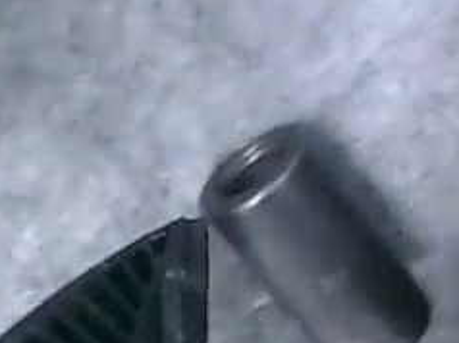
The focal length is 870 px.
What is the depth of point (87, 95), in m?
0.121
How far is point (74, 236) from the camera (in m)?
0.129
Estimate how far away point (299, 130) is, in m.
0.126
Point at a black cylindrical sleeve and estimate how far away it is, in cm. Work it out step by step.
Location: (317, 255)
Endpoints: (271, 288), (365, 217)
Apparent span = sqrt((365 - 271)^2 + (288 - 217)^2) = 118 px
Physical span: about 1.6 cm
Distance from the camera = focal length * physical span / apparent span = 870 * 1.6 / 118 = 11.8 cm
